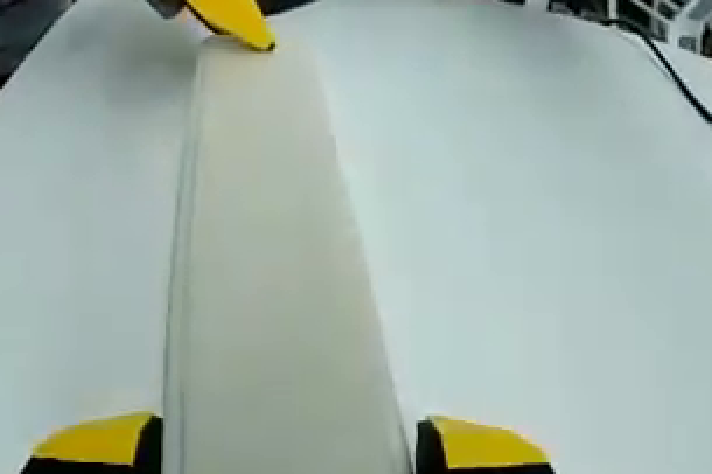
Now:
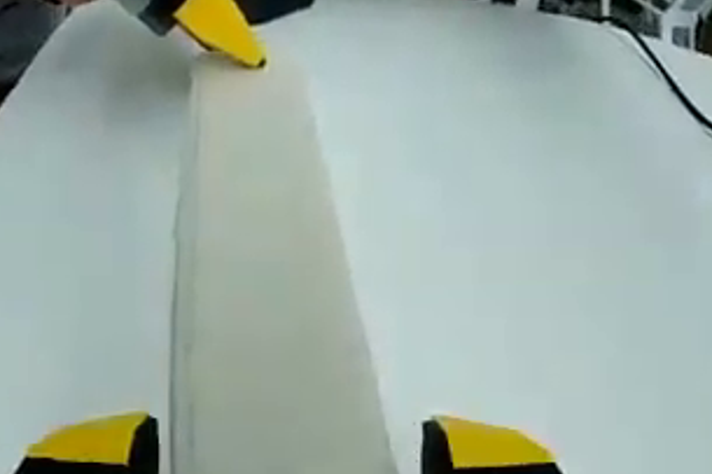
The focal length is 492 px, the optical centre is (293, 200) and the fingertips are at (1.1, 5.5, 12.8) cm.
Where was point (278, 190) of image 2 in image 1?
[288, 176]
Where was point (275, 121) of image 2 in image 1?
[285, 106]
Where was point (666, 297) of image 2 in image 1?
[681, 297]
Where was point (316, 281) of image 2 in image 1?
[326, 265]
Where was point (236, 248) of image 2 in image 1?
[242, 237]
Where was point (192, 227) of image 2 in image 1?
[195, 212]
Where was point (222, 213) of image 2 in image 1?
[227, 192]
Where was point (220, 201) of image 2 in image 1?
[225, 181]
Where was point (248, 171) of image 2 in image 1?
[255, 151]
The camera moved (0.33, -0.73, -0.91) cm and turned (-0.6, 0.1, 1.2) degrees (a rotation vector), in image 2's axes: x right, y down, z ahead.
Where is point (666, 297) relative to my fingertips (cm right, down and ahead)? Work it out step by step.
In image 1: (681, 297)
Lens distortion: too large to triangulate
Estimated depth ≈ 18.4 cm
Right of the camera ≈ 18.1 cm
Down from the camera ≈ 4.7 cm
From the fingertips = (right, down, depth) − fingertips = (18.1, 4.7, 18.4) − (1.1, 5.5, 12.8) = (17.0, -0.8, 5.6) cm
Between the fingers? no
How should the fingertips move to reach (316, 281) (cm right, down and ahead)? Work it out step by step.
In image 1: (326, 265)
Lens distortion: small
Without the rotation = (326, 265) rotated by (0.6, -0.1, -1.2) degrees = (326, 259)
Disparity in y = 259 − 281 = -22 px
Pixels from centre = 259 − 200 = 59 px
Depth = (focal length × move down − pixels from centre × move ahead) / disparity = (492 × (-0.73) − 59 × (-0.91)) / (-22) = (-359.16 − (-53.69)) / (-22) = -305.47 / (-22) = 13.9 cm
Right of the camera = (x − centre x) × depth / focal length = (316 − 293) × 13.9 / 492 = 0.6 cm
Down from the camera = (y − centre y) × depth / focal length = (281 − 200) × 13.9 / 492 = 2.3 cm
From the fingertips = (right, down, depth) − fingertips = (0.6, 2.3, 13.9) − (1.1, 5.5, 12.8) = (-0.5, -3.2, 1.1) cm
Between the fingers? no
